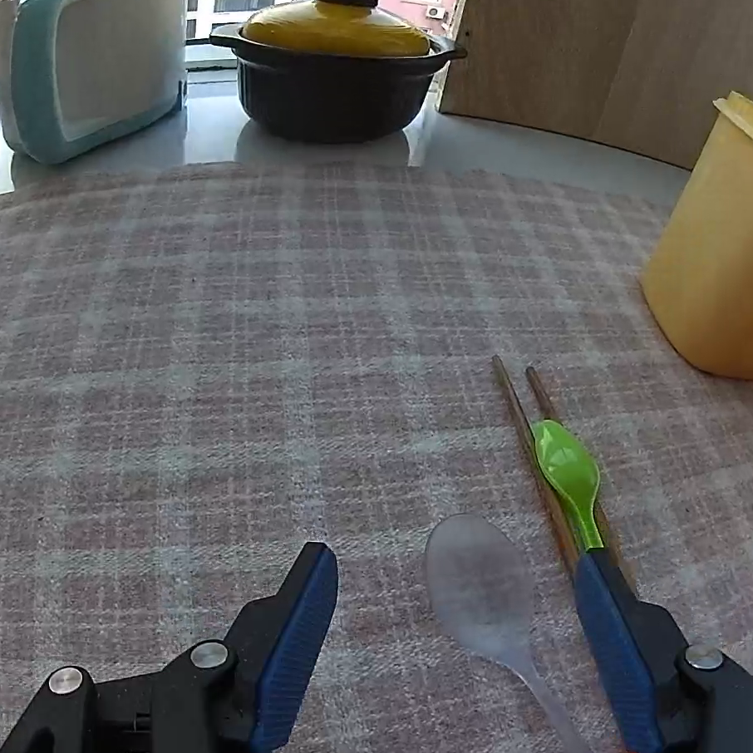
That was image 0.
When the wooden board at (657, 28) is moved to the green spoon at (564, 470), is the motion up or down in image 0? down
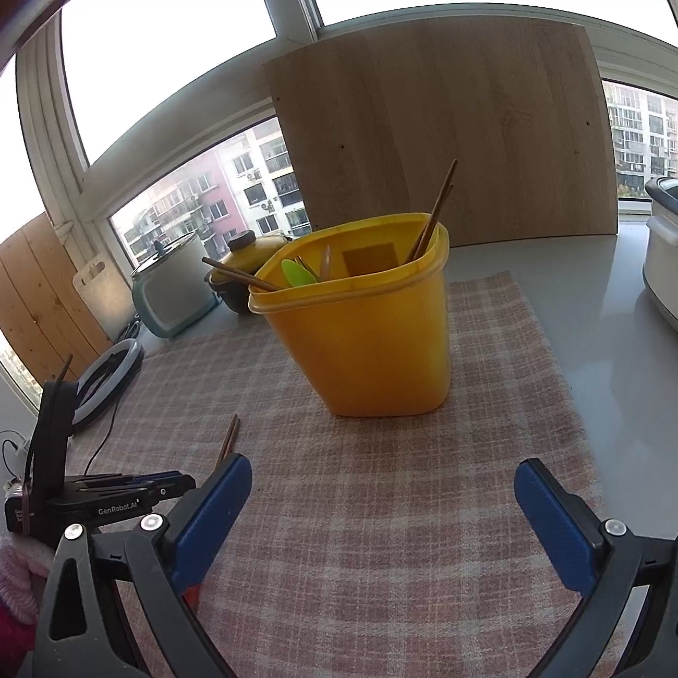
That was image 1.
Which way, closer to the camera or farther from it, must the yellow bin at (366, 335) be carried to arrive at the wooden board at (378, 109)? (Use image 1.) farther
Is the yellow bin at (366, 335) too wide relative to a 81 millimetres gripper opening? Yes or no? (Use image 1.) yes
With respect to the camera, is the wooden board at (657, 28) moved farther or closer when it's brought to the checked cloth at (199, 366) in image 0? closer
